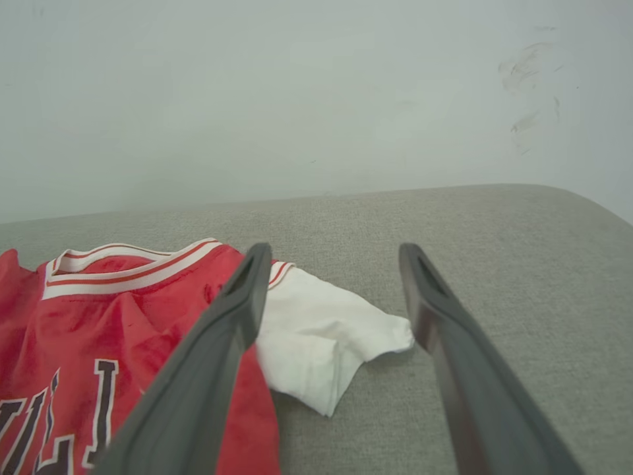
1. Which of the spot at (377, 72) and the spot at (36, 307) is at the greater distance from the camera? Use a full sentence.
Looking at the spot at (377, 72) and the spot at (36, 307), the one further back is the spot at (377, 72).
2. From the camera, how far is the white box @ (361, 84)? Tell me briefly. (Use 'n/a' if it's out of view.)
n/a
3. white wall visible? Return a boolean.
True
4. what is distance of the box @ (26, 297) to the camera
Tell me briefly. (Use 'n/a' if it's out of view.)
n/a
